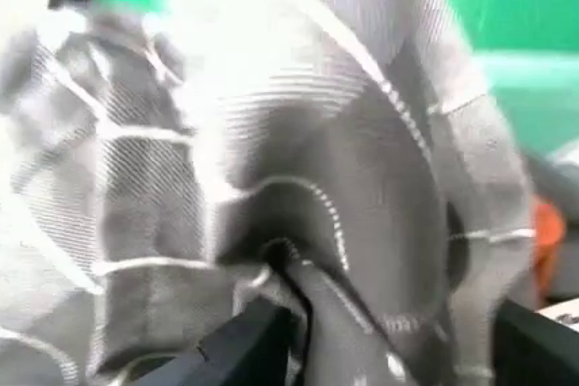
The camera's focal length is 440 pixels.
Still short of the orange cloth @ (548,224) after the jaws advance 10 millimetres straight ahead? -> yes
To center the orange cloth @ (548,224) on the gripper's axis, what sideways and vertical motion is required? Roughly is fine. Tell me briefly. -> Jog 51 millimetres to the right and 15 millimetres up.
